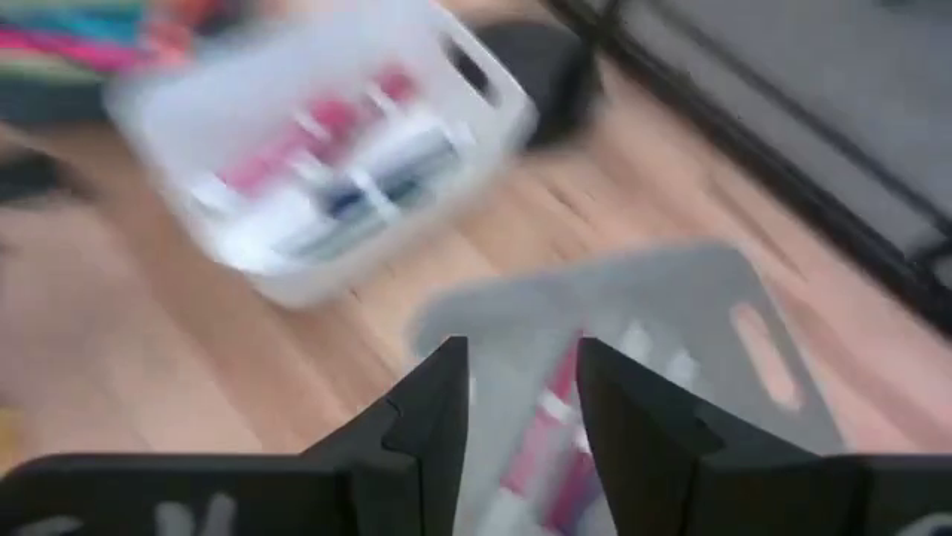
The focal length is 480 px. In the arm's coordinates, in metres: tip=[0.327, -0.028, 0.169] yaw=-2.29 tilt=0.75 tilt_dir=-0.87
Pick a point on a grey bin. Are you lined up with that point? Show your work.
Grey bin: pixel (653, 322)
Where the gripper would land if it went straight down: (450, 419)
Gap right in the picture ≈ 0.136 m
Gap up in the picture ≈ 0.065 m
Picture right, in the arm's axes = (cos(yaw), sin(yaw)) = (cos(-2.29), sin(-2.29)) = (-0.659, -0.752)
Picture up, in the arm's axes = (-sin(yaw), cos(yaw)) = (0.752, -0.659)
Move = gap right * picture right + gap up * picture up = 0.136 * (-0.659, -0.752) + 0.065 * (0.752, -0.659) = (-0.041, -0.145) m
Target = tip + move = (0.327, -0.028) + (-0.041, -0.145) = (0.286, -0.173) m
Distance to move = sqrt((-0.041)^2 + (-0.145)^2) = 0.151 m
Lined up (within 0.02 m)? 0.151 >= 0.02, so no
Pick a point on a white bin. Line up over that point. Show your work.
White bin: pixel (322, 127)
Where the gripper would land if it went straight down: (450, 419)
Gap right in the picture ≈ -0.098 m
Gap up in the picture ≈ 0.195 m
Picture right, in the arm's axes = (cos(yaw), sin(yaw)) = (cos(-2.29), sin(-2.29)) = (-0.659, -0.752)
Picture up, in the arm's axes = (-sin(yaw), cos(yaw)) = (0.752, -0.659)
Move = gap right * picture right + gap up * picture up = -0.098 * (-0.659, -0.752) + 0.195 * (0.752, -0.659) = (0.211, -0.055) m
Target = tip + move = (0.327, -0.028) + (0.211, -0.055) = (0.538, -0.083) m
Distance to move = sqrt(0.211^2 + (-0.055)^2) = 0.218 m
Lined up before the move (within 0.02 m)? 0.218 >= 0.02, so no
